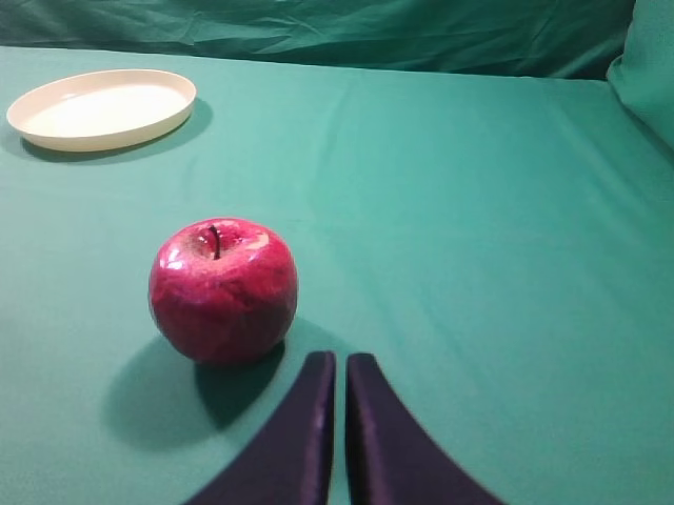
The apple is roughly 3.0 in across.
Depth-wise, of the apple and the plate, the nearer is the apple.
